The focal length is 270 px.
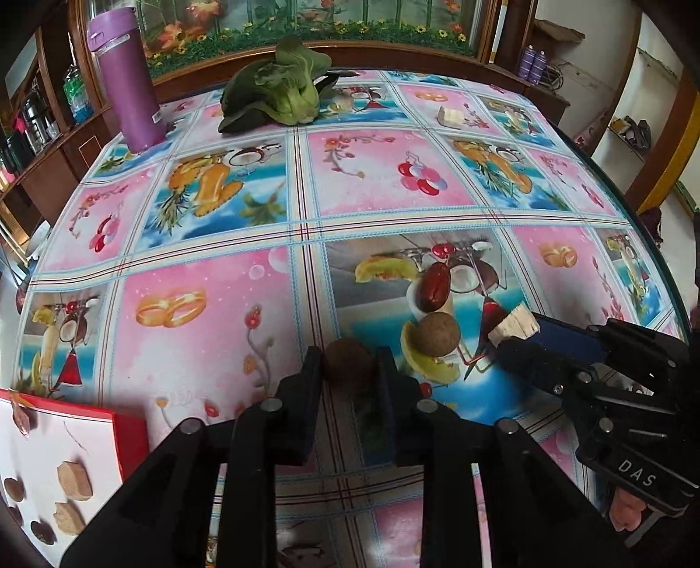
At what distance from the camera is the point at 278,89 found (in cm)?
20.1

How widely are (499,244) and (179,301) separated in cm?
21.7

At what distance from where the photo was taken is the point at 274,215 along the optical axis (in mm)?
175

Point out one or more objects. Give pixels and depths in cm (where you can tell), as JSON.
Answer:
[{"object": "red date", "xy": [435, 288], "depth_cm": 13.5}, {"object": "small round brown fruit", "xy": [348, 362], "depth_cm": 11.1}, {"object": "red-edged tray", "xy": [127, 437]}, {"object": "tabletop", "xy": [219, 279], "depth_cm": 14.7}]

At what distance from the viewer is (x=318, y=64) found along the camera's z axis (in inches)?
8.32

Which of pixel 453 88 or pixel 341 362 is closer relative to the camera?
pixel 341 362

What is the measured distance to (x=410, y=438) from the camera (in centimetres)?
6.9

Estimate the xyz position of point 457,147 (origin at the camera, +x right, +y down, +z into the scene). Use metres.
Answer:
(0.117, -0.149, 0.241)

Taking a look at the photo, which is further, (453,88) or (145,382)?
(453,88)

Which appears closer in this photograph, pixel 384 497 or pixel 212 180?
pixel 384 497

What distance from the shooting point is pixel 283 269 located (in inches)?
6.00

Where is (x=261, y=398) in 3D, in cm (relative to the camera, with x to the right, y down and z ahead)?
(-4.1, 5.3, 11.6)

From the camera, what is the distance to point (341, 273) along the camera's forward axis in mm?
152

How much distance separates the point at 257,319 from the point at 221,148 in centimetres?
19.9

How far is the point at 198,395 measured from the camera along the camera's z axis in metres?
0.114

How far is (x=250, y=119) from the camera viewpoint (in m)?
0.229

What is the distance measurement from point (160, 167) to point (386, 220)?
24.1 cm

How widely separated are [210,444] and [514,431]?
0.305 feet
